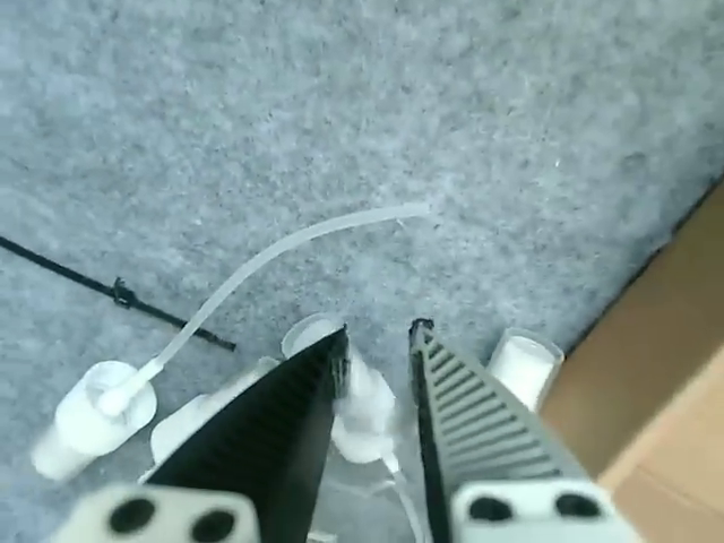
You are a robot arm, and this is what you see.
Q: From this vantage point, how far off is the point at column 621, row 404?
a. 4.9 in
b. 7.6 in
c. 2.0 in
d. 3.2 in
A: a. 4.9 in
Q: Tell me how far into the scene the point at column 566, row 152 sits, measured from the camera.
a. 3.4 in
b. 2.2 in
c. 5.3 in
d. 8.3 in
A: c. 5.3 in
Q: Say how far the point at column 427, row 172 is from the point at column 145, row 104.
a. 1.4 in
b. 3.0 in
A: b. 3.0 in
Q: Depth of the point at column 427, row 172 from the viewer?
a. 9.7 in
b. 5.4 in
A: b. 5.4 in
